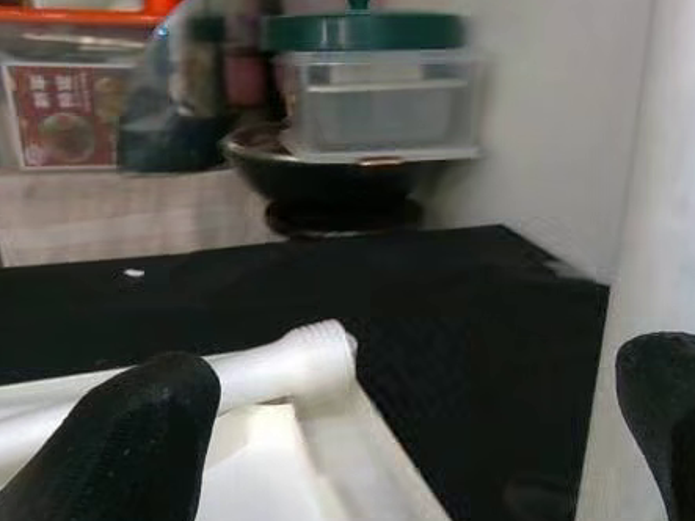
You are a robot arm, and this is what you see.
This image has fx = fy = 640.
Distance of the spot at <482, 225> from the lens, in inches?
36 in
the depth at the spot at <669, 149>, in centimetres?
16 cm
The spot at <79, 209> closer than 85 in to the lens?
yes
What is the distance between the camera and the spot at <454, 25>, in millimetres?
906 mm
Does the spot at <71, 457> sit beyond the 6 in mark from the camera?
no
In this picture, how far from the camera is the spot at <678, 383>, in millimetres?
80 mm
